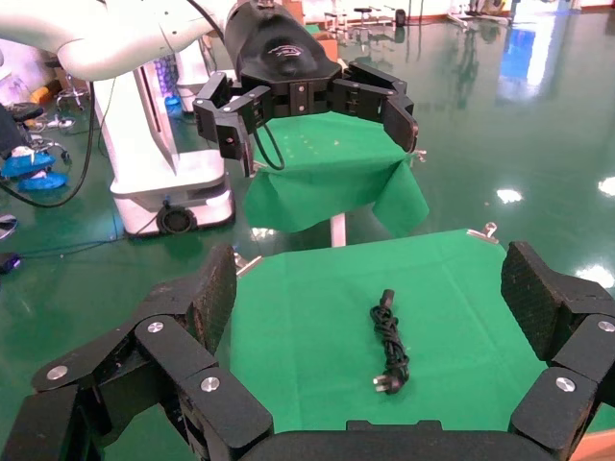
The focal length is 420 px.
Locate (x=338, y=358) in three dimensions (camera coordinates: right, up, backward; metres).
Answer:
(0.051, -0.207, -0.671)

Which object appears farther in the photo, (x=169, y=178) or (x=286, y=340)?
(x=169, y=178)

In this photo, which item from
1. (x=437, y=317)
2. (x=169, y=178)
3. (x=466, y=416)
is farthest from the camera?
(x=169, y=178)

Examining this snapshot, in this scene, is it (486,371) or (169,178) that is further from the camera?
(169,178)

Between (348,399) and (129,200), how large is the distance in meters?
1.865

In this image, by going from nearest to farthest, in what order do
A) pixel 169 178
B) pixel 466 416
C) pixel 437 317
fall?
pixel 466 416 → pixel 437 317 → pixel 169 178

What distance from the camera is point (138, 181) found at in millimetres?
2142

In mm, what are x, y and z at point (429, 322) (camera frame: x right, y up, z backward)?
(213, -160, -715)

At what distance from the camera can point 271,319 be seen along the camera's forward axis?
29.74 inches

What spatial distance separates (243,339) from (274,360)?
2.95 inches

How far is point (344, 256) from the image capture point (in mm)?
896

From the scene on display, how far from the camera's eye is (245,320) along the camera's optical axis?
0.761 metres

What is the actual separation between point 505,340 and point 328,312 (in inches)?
12.12

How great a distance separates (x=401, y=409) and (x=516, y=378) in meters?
0.188

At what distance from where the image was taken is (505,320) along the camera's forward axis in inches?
27.79

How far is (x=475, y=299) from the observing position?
754 mm

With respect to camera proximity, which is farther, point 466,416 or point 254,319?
point 254,319

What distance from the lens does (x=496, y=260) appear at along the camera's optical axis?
2.764ft

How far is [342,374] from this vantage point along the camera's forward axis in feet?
2.113

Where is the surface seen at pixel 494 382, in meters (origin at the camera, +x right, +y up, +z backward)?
(0.281, -0.230, -0.604)

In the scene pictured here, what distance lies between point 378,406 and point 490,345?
0.222 metres

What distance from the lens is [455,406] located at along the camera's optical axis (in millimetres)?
578

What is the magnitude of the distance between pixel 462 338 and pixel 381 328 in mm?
136
